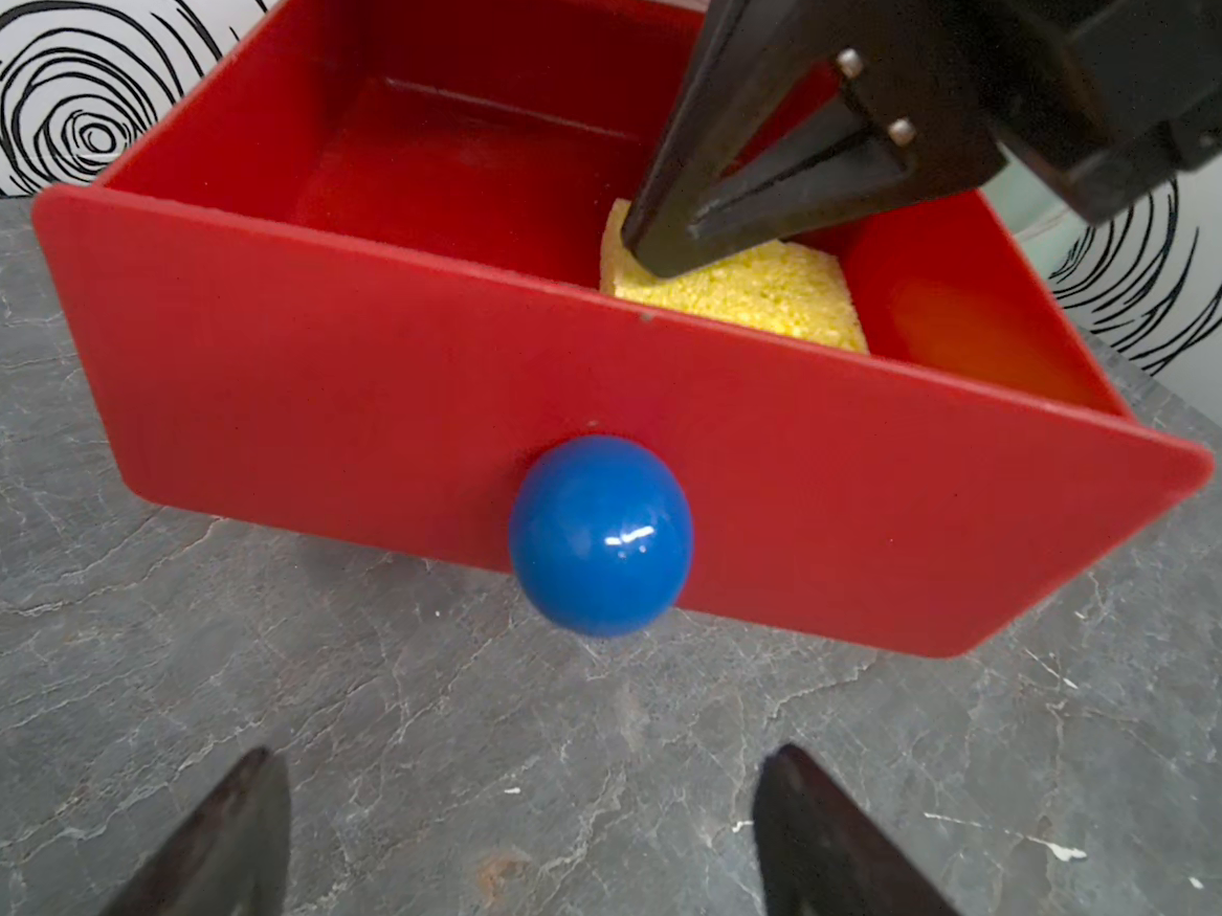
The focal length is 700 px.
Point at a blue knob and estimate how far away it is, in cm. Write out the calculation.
Location: (599, 513)
Opposite edges: (509, 537), (692, 537)
Apparent span = 692 − 509 = 183 px
Physical span ≈ 3.0 cm
Distance = focal length × physical span / apparent span = 700 × 3.0 / 183 = 11.5 cm
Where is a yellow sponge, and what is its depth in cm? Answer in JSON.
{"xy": [780, 286], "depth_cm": 19.7}
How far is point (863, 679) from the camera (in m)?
0.320
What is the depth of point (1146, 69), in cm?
10.7
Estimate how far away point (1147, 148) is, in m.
0.121
